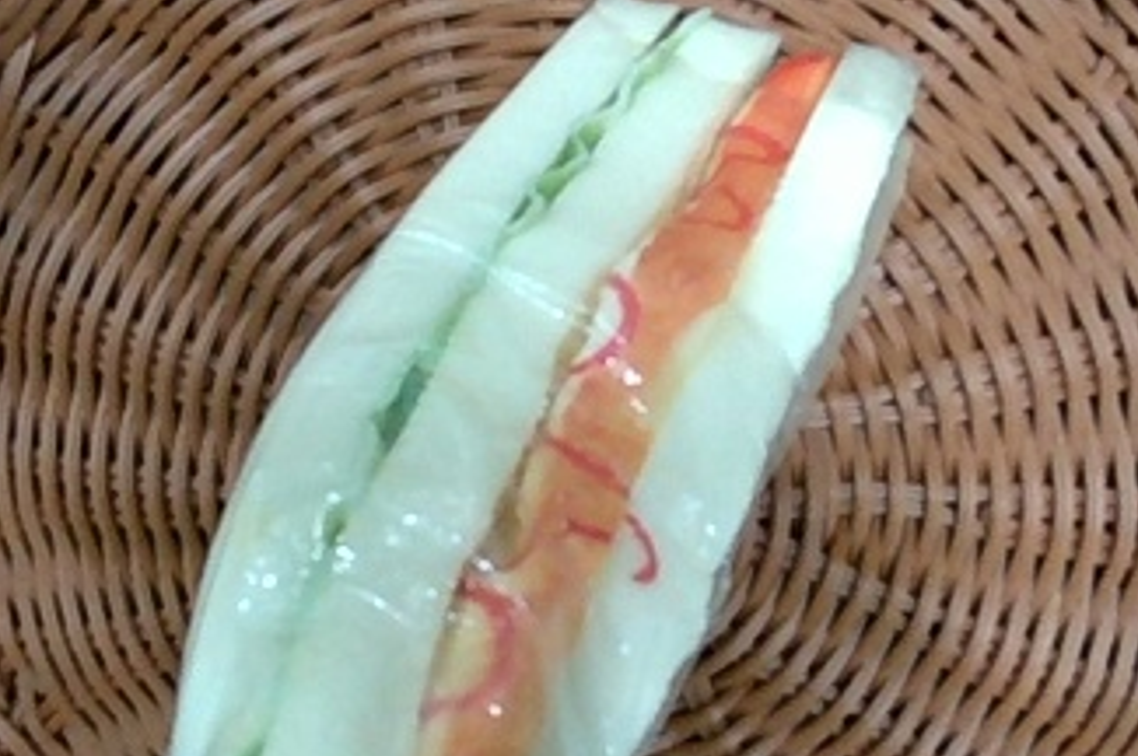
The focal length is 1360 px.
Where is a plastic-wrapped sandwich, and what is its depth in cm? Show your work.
Pixel: (512, 449)
Edge pixels: (241, 490), (674, 687)
Apparent size = sqrt((674 - 241)**2 + (687 - 490)**2) = 476 px
Real size ~ 4.8 cm
Depth = focal length * real size / apparent size = 1360 * 4.8 / 476 = 13.7 cm
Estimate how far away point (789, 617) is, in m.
0.223
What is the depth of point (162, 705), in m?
0.240
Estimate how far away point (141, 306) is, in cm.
22.9
